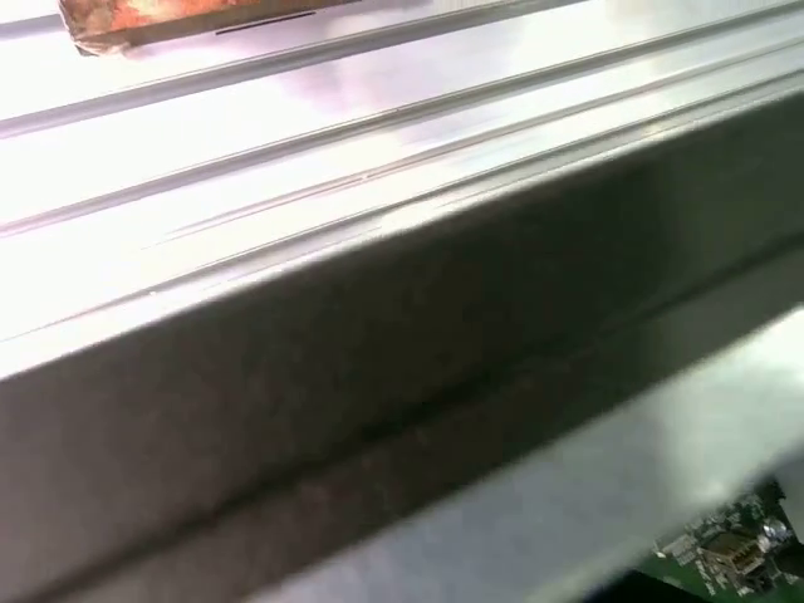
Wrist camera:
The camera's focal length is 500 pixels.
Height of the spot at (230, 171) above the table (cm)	0
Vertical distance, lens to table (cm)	20
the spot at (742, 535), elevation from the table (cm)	4
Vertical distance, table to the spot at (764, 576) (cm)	4
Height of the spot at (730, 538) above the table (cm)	4
